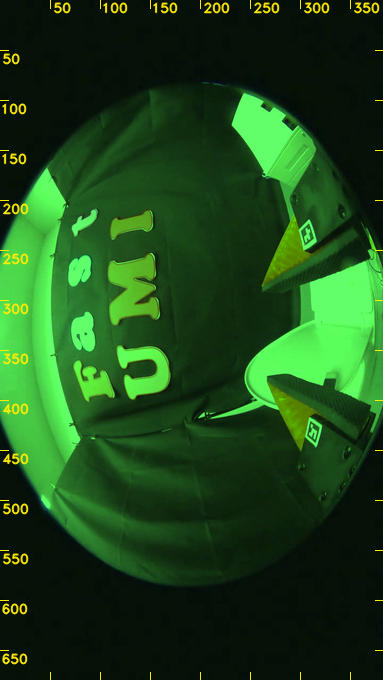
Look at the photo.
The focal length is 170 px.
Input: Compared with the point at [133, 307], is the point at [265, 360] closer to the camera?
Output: yes
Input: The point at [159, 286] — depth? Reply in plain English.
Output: Depth: 37.9 inches.
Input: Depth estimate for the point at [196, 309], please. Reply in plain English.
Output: Somewhere near 40.5 inches.
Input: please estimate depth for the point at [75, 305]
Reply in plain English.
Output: It's about 36.1 inches away.
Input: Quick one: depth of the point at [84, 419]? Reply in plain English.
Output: Estimated at 36.4 inches.
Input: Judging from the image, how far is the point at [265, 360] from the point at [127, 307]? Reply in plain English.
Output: Estimated: 35.2 inches.
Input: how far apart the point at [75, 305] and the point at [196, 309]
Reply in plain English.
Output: Around 39.0 inches.
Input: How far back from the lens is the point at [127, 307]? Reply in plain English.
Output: Approximately 37.3 inches.
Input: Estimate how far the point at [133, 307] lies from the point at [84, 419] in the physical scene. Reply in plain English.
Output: Best guess: 38.5 inches.
